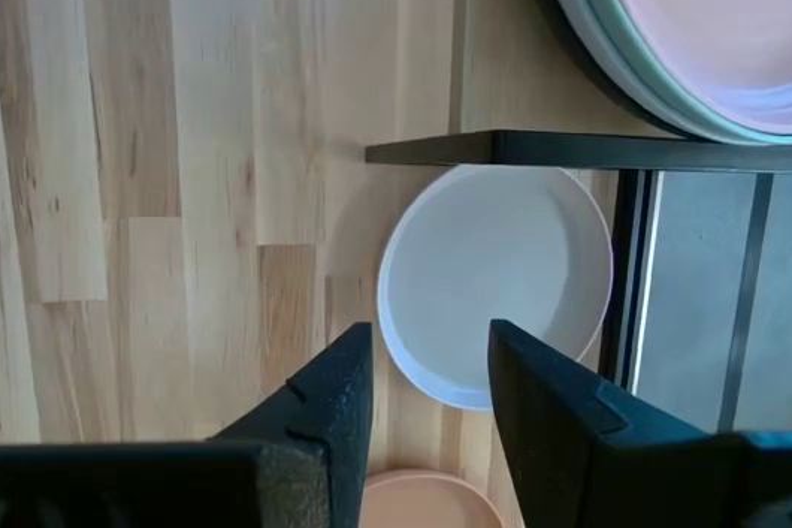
> Give me the range from the camera to the white plate near [496, 253].
36.3 cm
> Give me the range from the camera to the pink plate near [753, 47].
16.9 cm
> How far is the pink plate near [753, 47] laterally from where the fingertips are?
11.7 cm right
> In the end effector's frame, what's the up/down move from the current aim to the pink plate near [753, 47]?
6.6 cm up
> Estimate the left/right move needed to align the gripper with the white plate near [496, 253].
6.9 cm right
